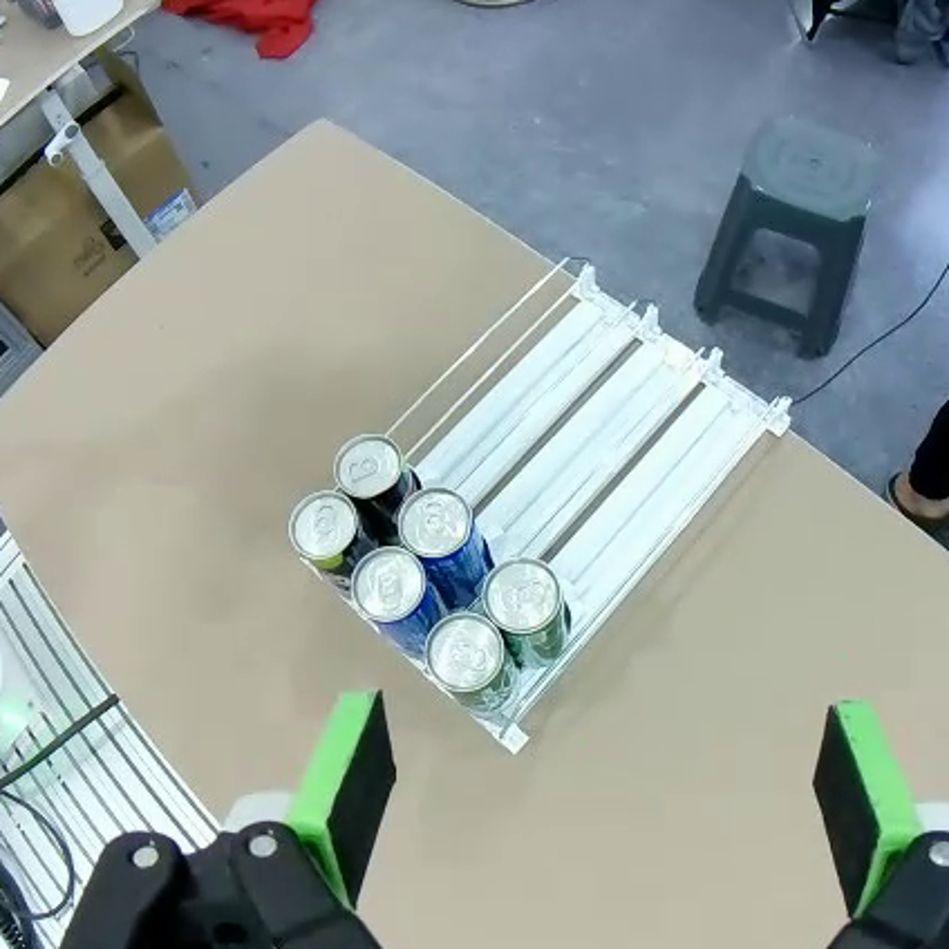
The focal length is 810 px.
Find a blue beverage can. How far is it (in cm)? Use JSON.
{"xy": [392, 594], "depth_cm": 52.2}
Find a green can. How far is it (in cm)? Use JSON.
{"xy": [527, 605], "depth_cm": 52.0}
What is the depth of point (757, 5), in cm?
226.0
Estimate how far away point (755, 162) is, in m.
1.458
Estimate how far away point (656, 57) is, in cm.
214.8
